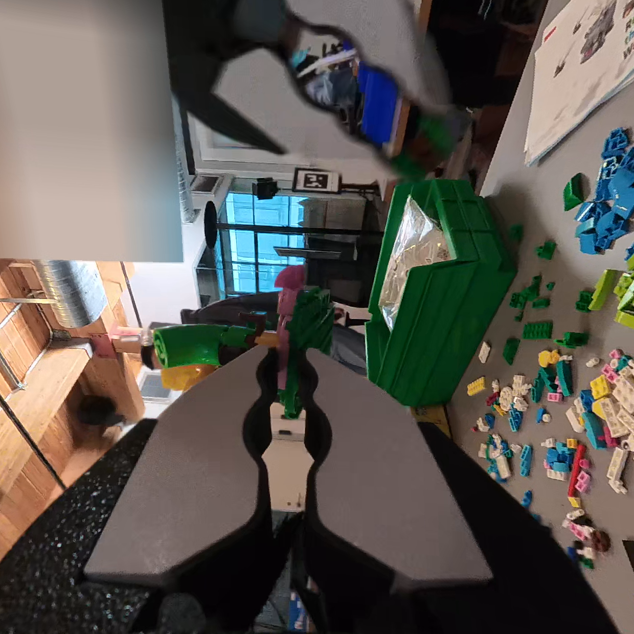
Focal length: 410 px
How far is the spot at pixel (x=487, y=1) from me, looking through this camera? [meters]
2.73 metres

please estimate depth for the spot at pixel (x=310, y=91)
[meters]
3.18 metres

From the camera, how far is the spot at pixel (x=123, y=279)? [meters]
4.84 metres

